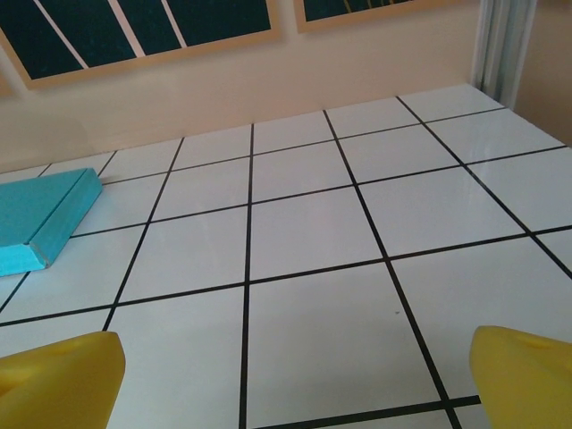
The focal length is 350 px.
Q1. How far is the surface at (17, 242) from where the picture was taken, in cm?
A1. 29.5 cm

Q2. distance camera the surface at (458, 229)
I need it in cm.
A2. 25.8 cm

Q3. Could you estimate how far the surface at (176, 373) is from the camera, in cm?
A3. 20.5 cm

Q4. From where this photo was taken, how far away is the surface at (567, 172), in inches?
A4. 11.3 in

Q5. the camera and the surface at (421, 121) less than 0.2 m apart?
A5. nope

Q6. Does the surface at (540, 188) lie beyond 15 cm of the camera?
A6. yep

